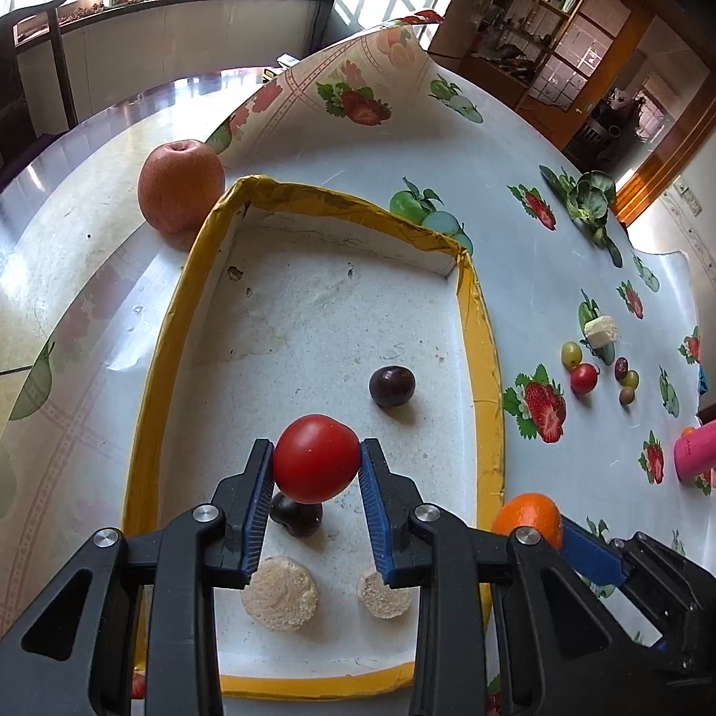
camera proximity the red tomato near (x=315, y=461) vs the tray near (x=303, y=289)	The red tomato
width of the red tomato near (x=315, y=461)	2.8 cm
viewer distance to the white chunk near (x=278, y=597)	12.6 cm
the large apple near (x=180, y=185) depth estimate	19.5 cm
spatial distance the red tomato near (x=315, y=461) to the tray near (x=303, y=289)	14.9 cm
